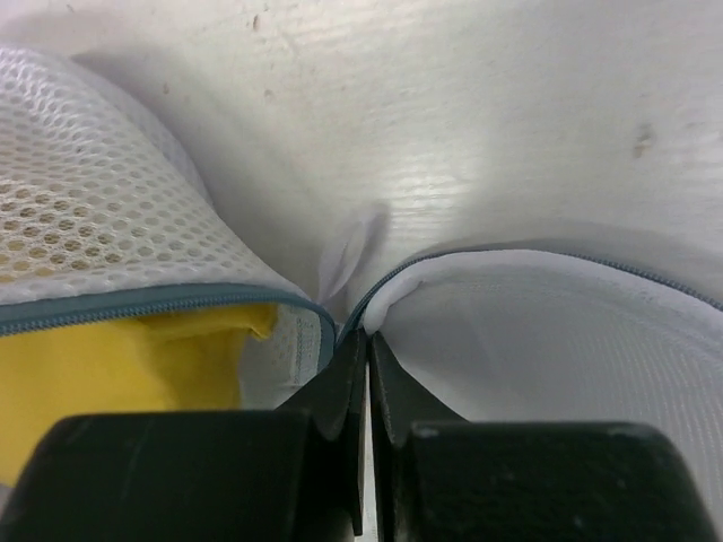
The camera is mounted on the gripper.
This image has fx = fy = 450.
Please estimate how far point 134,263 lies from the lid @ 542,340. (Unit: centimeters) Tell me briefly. Estimated: 10.5 cm.
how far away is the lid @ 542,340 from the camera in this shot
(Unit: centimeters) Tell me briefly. The depth is 12.3 cm.
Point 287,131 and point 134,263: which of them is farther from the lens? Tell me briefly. The more distant is point 287,131.
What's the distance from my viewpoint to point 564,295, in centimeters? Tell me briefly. Approximately 11.4 cm.
